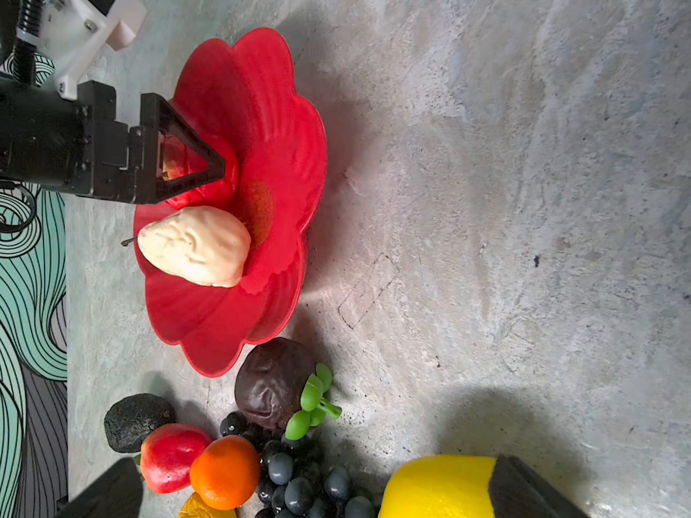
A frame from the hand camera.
To grasp the cream fruit at (196, 247), the jaws have to slide left.
Straight-line range from the fingertips to the red flower-shaped fruit bowl at (274, 121): twenty-seven centimetres.
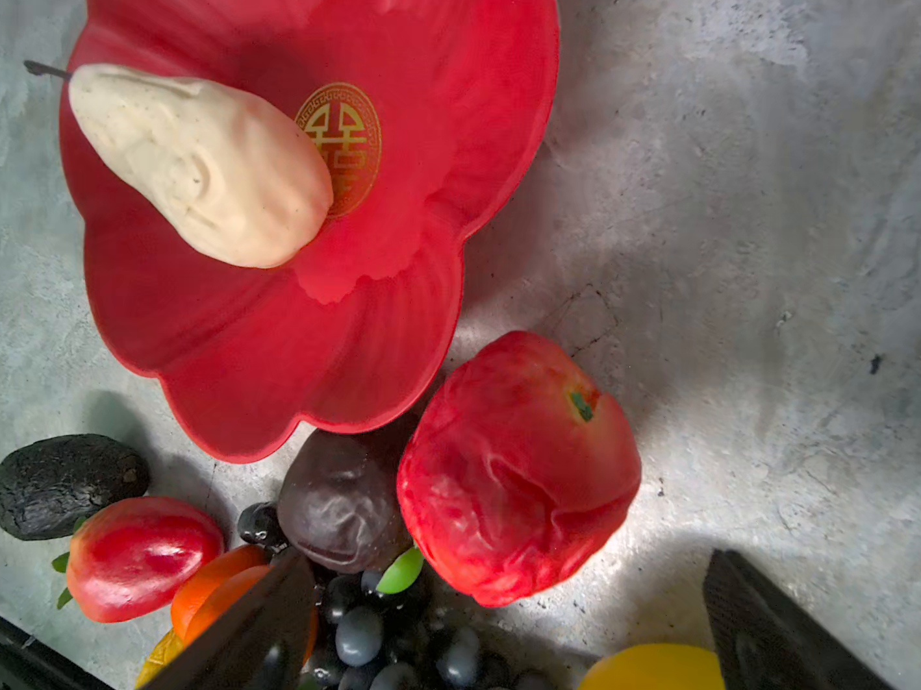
To grasp the red flower-shaped fruit bowl at (273, 348), the jaws have to slide left.
Straight-line range from the fingertips to the wrinkled red fruit at (514, 468): two centimetres.
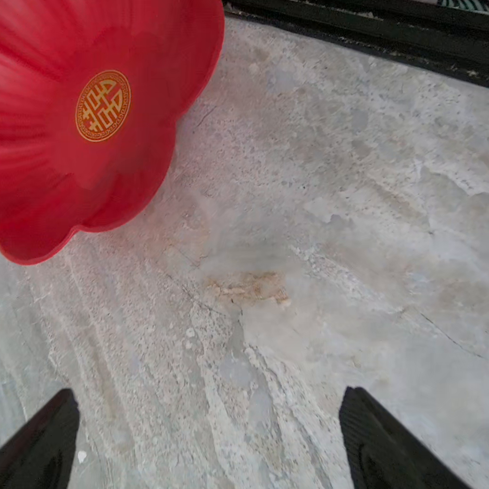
To grasp the red flower-shaped fruit bowl at (37, 143), the jaws have to slide left.
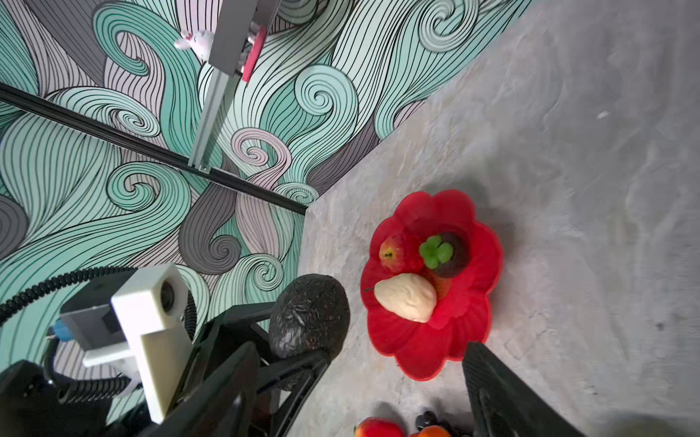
To grasp the dark bumpy avocado-like fruit at (308, 314), the jaws have to slide left.
